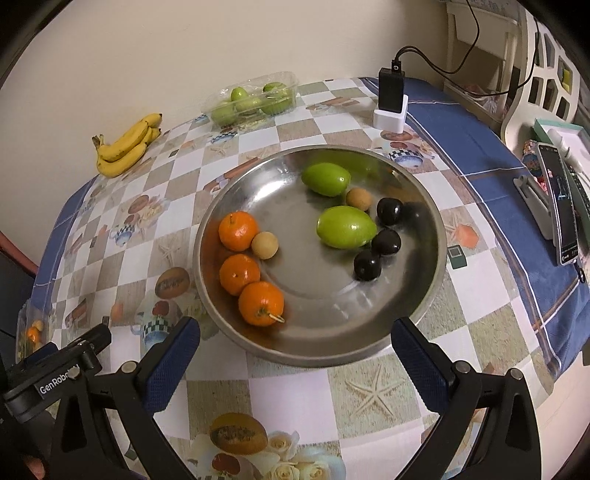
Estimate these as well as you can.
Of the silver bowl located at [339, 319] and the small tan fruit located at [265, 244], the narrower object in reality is the small tan fruit.
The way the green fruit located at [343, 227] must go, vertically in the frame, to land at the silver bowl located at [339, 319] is down.
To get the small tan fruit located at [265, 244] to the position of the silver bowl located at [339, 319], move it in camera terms 6 centimetres to the right, 6 centimetres down and 3 centimetres back.
